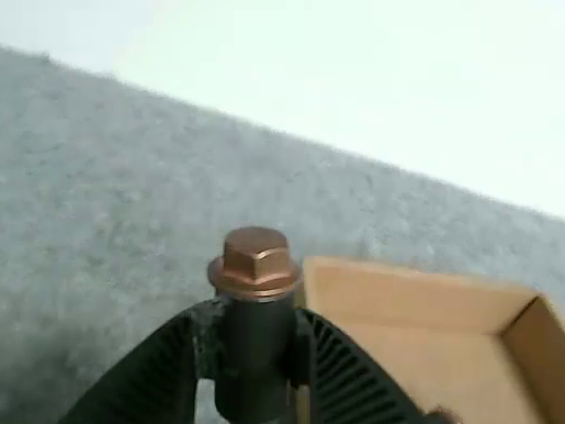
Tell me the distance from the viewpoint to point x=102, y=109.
40.0 cm
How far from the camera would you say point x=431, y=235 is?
38.4 cm
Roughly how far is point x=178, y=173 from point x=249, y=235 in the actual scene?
25.8 cm
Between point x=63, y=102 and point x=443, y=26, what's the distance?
30.3 cm
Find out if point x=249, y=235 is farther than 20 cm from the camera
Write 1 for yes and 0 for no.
0
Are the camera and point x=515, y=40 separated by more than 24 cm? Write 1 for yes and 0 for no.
1
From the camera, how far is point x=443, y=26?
38.8 cm
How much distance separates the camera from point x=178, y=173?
35.8 cm
